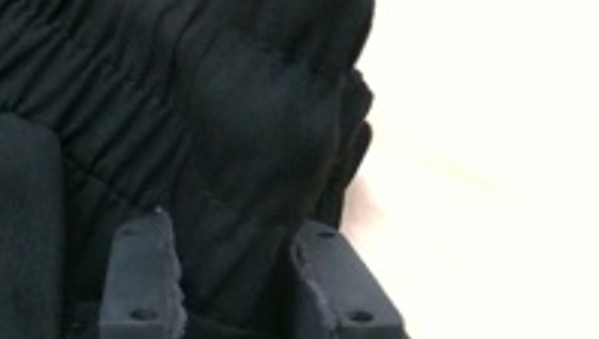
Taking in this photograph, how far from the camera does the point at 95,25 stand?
0.117m

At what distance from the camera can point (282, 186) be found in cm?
9.6

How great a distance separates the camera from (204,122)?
0.100m

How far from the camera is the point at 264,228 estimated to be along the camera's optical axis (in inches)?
3.77

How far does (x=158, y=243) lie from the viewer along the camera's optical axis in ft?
0.304

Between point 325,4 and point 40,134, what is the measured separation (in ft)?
0.186

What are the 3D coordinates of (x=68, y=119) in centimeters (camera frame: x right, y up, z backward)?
(-4.3, 1.0, -11.9)

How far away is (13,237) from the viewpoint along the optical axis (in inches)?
4.37

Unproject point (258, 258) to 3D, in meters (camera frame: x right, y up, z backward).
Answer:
(-0.006, -0.013, -0.094)

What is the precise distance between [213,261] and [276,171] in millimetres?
16

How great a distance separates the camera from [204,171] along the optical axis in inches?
3.97

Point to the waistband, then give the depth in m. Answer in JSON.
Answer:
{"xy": [131, 7], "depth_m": 0.112}

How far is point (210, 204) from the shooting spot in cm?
9.9

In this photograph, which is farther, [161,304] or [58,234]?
[58,234]

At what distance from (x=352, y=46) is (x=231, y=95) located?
0.018 m

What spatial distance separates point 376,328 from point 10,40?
9.1 cm

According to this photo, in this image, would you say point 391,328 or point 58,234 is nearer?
point 391,328
